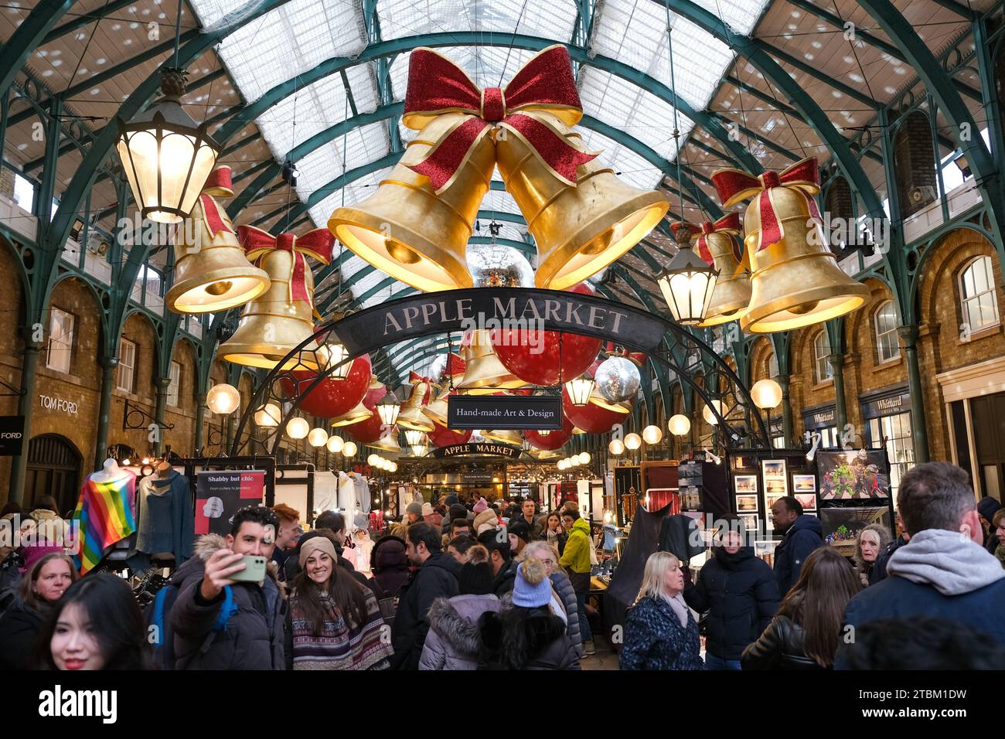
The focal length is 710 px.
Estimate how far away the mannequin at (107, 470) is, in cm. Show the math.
Endpoints: (90, 474), (131, 474)
Actual size: about 35.8 cm
Size in the image = 131 - 90 = 41 px
Depth = focal length * actual size / size in the image = 710 * 35.8 / 41 = 620.0 cm
